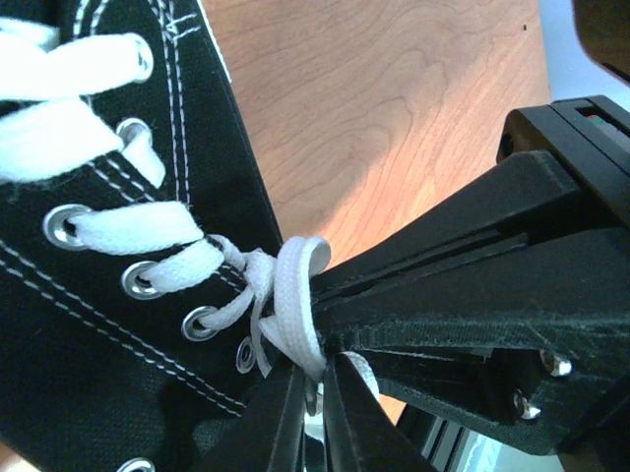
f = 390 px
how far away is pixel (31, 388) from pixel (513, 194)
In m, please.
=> 0.102m.
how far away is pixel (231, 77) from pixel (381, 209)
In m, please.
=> 0.103m.
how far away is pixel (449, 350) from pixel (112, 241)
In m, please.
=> 0.088m.
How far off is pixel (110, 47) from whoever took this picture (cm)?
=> 7.1cm.
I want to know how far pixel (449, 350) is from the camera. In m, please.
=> 0.105m.
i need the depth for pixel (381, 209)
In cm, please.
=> 20.3cm.
